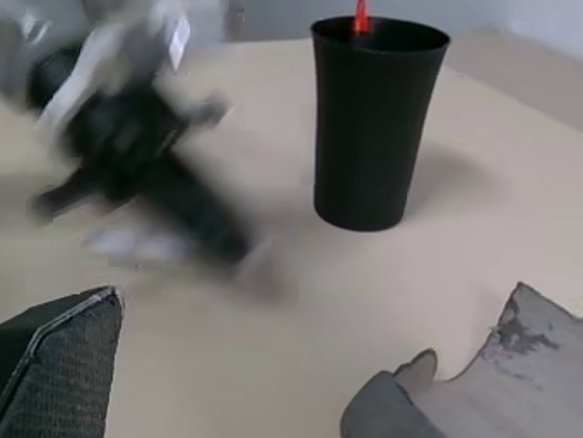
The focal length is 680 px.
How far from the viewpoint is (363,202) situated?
1.361 ft

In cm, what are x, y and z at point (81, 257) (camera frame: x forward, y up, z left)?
(37.5, -2.2, 11.7)

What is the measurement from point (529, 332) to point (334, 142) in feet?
0.501

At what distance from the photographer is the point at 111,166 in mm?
308

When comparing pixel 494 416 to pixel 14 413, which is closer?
pixel 14 413

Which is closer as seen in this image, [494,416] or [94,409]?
[94,409]

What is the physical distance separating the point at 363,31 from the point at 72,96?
0.194 m

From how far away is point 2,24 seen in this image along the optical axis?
1.030 ft

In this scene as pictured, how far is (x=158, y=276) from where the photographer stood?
1.198 feet

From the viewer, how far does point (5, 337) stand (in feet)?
0.243

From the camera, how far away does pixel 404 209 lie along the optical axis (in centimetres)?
44.4

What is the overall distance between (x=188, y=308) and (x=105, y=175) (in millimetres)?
79

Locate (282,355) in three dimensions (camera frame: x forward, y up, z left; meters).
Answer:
(0.315, -0.064, 0.004)

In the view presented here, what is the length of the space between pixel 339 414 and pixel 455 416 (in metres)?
0.050

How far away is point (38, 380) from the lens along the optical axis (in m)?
0.069

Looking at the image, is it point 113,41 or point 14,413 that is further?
point 113,41

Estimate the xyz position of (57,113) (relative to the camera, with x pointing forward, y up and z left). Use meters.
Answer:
(0.302, 0.046, 0.103)

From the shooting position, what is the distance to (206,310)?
34.2 cm

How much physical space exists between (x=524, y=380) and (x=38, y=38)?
0.273 metres

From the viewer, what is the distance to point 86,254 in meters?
0.378
